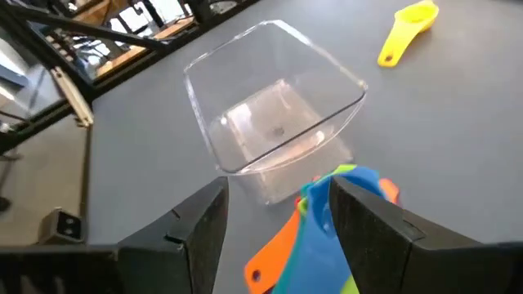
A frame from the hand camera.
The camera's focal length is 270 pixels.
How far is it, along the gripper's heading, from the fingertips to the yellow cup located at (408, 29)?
About 327 mm
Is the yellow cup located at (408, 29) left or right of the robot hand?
Right
